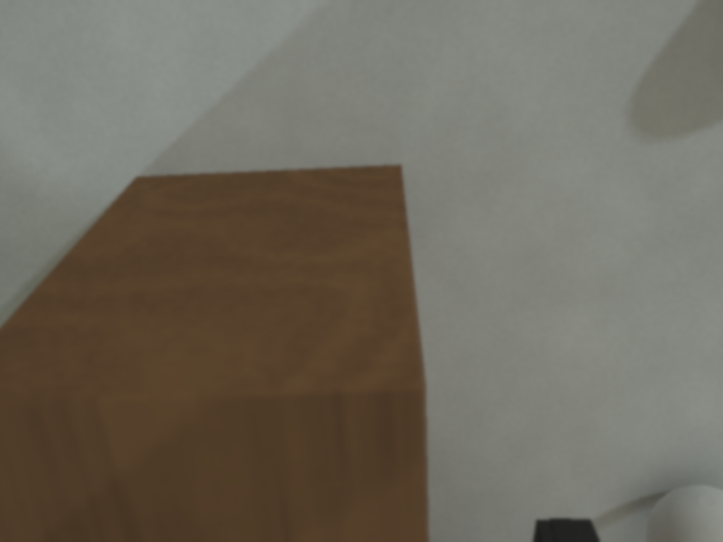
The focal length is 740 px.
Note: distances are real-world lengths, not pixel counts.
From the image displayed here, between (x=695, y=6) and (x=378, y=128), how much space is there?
0.05 metres

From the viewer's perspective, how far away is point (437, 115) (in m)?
0.12

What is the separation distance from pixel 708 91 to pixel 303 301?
81 millimetres

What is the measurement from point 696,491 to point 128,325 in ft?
0.40

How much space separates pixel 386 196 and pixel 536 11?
38mm

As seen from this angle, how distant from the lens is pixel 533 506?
0.16 m

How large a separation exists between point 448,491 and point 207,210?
0.09 metres

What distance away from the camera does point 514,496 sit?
15.9 cm

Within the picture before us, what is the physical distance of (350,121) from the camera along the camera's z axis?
12.4cm

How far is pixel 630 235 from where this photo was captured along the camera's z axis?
0.433 ft

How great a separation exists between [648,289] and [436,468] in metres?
0.06

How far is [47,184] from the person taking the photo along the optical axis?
129mm

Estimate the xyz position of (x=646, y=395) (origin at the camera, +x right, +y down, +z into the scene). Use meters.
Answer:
(0.057, 0.025, 0.147)

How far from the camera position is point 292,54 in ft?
0.39

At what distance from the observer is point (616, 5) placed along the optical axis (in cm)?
11.5

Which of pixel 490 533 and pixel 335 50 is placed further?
pixel 490 533

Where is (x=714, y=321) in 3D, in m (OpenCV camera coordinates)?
(0.067, 0.010, 0.139)

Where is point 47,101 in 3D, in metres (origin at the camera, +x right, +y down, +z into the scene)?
(-0.052, -0.028, 0.123)

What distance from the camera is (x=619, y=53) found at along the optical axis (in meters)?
0.12
